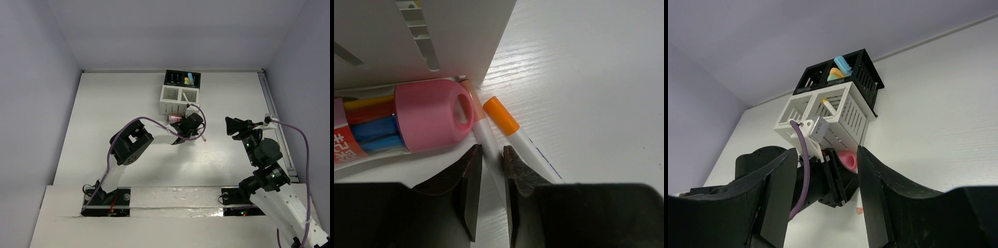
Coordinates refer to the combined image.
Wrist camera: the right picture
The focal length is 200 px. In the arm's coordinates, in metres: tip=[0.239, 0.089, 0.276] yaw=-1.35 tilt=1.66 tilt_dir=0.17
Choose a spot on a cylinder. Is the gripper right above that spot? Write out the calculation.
Cylinder: pixel (848, 159)
Where the gripper would land: (922, 242)
Error right in the picture ≈ -0.094 m
Error up in the picture ≈ 0.165 m
Picture right, in the arm's axes = (cos(yaw), sin(yaw)) = (cos(-1.35), sin(-1.35)) = (0.219, -0.976)
Picture up, in the arm's axes = (-sin(yaw), cos(yaw)) = (0.976, 0.219)
Move = error right × picture right + error up × picture up = -0.094 × (0.219, -0.976) + 0.165 × (0.976, 0.219) = (0.140, 0.128) m
Goal = tip + move = (0.239, 0.089) + (0.140, 0.128) = (0.379, 0.217) m
Distance to move = √(0.140² + 0.128²) = 0.190 m
Lined up (within 0.02 m)? 0.190 ≥ 0.02, so no
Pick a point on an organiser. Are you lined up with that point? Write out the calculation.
Organiser: pixel (833, 116)
Where the gripper would land: (922, 242)
Error right in the picture ≈ -0.069 m
Error up in the picture ≈ 0.193 m
Picture right, in the arm's axes = (cos(yaw), sin(yaw)) = (cos(-1.35), sin(-1.35)) = (0.219, -0.976)
Picture up, in the arm's axes = (-sin(yaw), cos(yaw)) = (0.976, 0.219)
Move = error right × picture right + error up × picture up = -0.069 × (0.219, -0.976) + 0.193 × (0.976, 0.219) = (0.173, 0.110) m
Goal = tip + move = (0.239, 0.089) + (0.173, 0.110) = (0.412, 0.199) m
Distance to move = √(0.173² + 0.110²) = 0.205 m
Lined up (within 0.02 m)? 0.205 ≥ 0.02, so no
